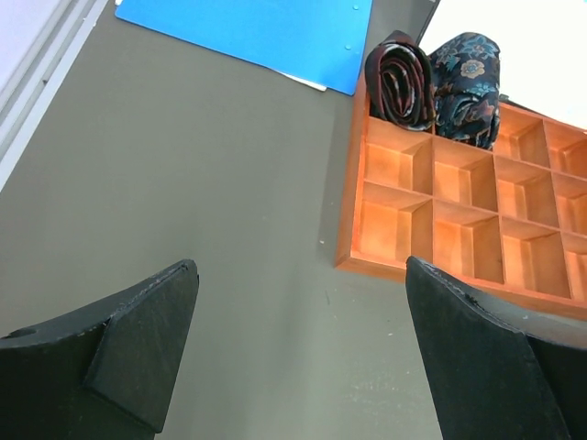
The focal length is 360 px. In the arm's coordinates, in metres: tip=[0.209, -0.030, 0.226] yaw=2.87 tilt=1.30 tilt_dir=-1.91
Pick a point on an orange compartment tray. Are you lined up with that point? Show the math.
Orange compartment tray: at (496, 217)
Spot straight below the gripper: (247, 329)
Offset right in the image ≈ 0.269 m
Offset up in the image ≈ 0.126 m
Image right, in the arm's axes = (cos(yaw), sin(yaw)) = (cos(2.87), sin(2.87)) = (-0.963, 0.268)
Image up, in the arm's axes = (-sin(yaw), cos(yaw)) = (-0.268, -0.963)
Move = offset right · image right + offset up · image up = 0.269 · (-0.963, 0.268) + 0.126 · (-0.268, -0.963) = (-0.293, -0.049) m
New position = tip + move = (0.209, -0.030) + (-0.293, -0.049) = (-0.084, -0.079) m
Length of the move = √((-0.293)² + (-0.049)²) = 0.297 m
Lined up (within 0.02 m)? 0.297 ≥ 0.02, so no
